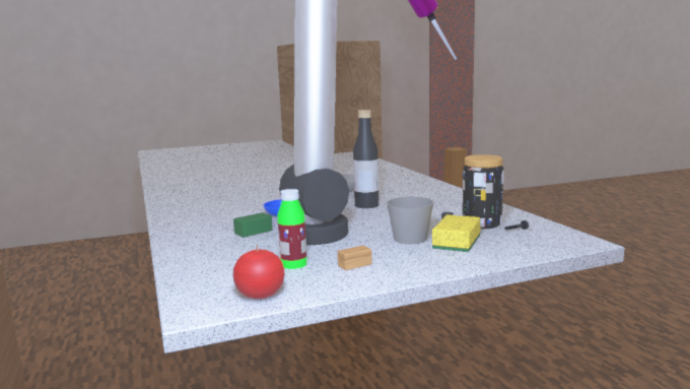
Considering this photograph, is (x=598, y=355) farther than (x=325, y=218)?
Yes

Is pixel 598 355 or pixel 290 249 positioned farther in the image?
pixel 598 355

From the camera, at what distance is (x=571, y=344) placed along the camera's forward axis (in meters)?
1.98

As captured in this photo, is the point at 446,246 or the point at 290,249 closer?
the point at 290,249

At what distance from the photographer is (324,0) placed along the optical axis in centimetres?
103.2

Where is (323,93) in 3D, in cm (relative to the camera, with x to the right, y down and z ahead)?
(-4.1, -18.9, 106.5)

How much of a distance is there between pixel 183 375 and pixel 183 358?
4.69 inches

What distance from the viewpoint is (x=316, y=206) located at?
108.2 centimetres

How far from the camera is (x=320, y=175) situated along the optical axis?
1074mm

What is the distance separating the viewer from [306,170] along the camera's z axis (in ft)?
3.58

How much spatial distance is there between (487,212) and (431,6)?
1.419ft

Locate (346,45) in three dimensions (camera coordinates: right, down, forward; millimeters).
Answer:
(6, -553, 2104)

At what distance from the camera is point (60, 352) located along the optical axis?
207.1cm

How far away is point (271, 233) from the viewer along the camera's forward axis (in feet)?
3.88

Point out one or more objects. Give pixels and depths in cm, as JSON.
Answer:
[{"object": "block", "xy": [253, 224], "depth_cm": 116.7}, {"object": "cup", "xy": [410, 219], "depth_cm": 105.9}, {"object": "bottle", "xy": [365, 164], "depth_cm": 132.7}]

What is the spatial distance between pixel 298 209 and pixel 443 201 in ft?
1.77

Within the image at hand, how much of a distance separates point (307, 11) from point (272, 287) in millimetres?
513

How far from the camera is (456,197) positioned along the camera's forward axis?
1.43 meters
